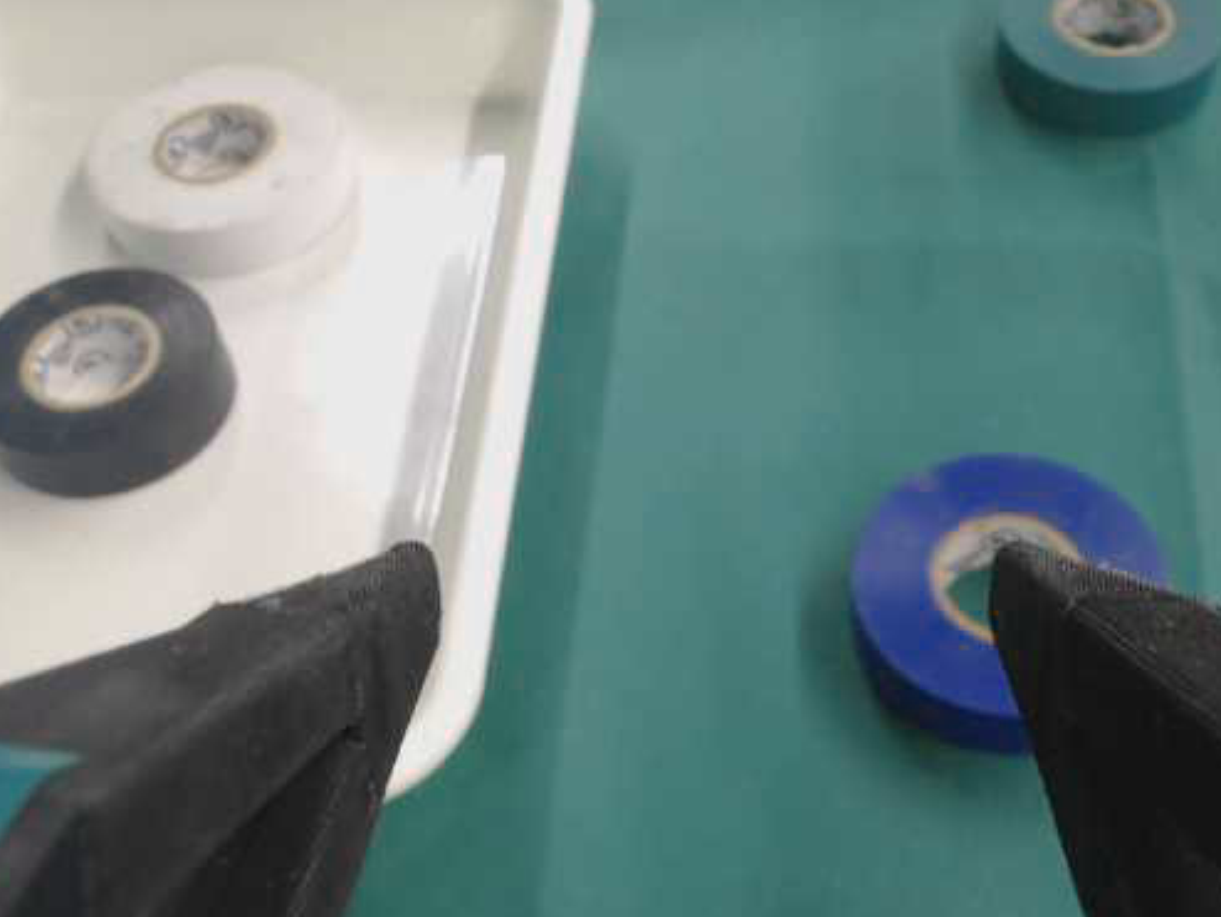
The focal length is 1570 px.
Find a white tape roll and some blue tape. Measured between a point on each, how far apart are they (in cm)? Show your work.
White tape roll: at (223, 171), depth ≈ 46.9 cm
Blue tape: at (1108, 92), depth ≈ 48.1 cm
Gap across the image ≈ 26.9 cm
Depth gap = 48.1 − 46.9 = 1.2 cm
Total distance = √(gap across the image² + depth gap²) = √(26.9² + 1.2²) = 26.9 cm
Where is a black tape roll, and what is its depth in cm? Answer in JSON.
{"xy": [97, 384], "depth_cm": 42.5}
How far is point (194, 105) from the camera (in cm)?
48.8
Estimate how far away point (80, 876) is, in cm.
9.0
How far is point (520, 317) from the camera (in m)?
0.40
